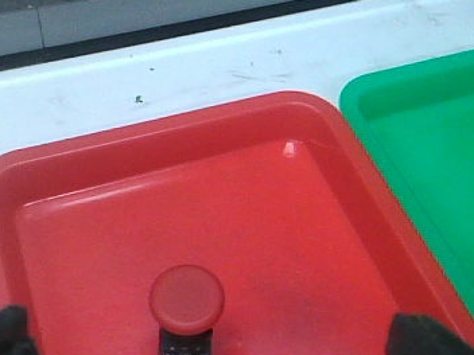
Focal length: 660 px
Would a ruler show the red button as wider than 3.4 inches?
Nope.
